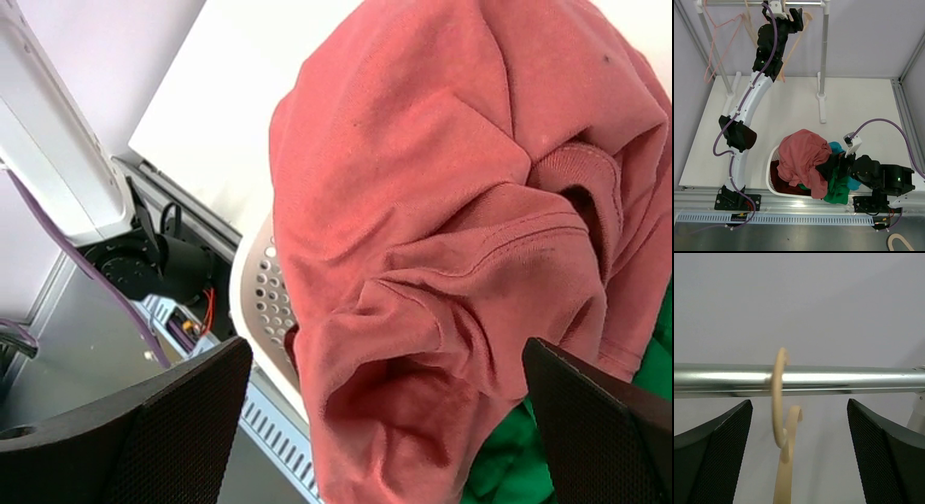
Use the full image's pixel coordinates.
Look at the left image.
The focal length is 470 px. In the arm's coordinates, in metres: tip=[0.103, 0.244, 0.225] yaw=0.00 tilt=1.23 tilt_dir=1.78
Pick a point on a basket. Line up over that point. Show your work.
Basket: pixel (267, 302)
Where the gripper would land: (437, 359)
Error right in the image ≈ -0.203 m
Error up in the image ≈ 0.077 m
Image right, in the arm's axes = (cos(yaw), sin(yaw)) = (cos(0.00), sin(0.00)) = (1.000, 0.000)
Image up, in the arm's axes = (-sin(yaw), cos(yaw)) = (0.000, 1.000)
Move = error right × image right + error up × image up = -0.203 × (1.000, 0.000) + 0.077 × (0.000, 1.000) = (-0.203, 0.077) m
Goal = tip + move = (0.103, 0.244) + (-0.203, 0.077) = (-0.100, 0.321) m
Distance to move = √((-0.203)² + 0.077²) = 0.217 m
Lined up before the move (within 0.02 m)? 0.217 ≥ 0.02, so no
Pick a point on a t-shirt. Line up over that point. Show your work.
T-shirt: pixel (459, 217)
Where the gripper would land: (437, 359)
Error right in the image ≈ 0.013 m
Error up in the image ≈ 0.055 m
Image right, in the arm's axes = (cos(yaw), sin(yaw)) = (cos(0.00), sin(0.00)) = (1.000, 0.000)
Image up, in the arm's axes = (-sin(yaw), cos(yaw)) = (0.000, 1.000)
Move = error right × image right + error up × image up = 0.013 × (1.000, 0.000) + 0.055 × (0.000, 1.000) = (0.013, 0.055) m
Goal = tip + move = (0.103, 0.244) + (0.013, 0.055) = (0.116, 0.299) m
Distance to move = √(0.013² + 0.055²) = 0.057 m
Lined up before the move (within 0.02 m)? 0.057 ≥ 0.02, so no
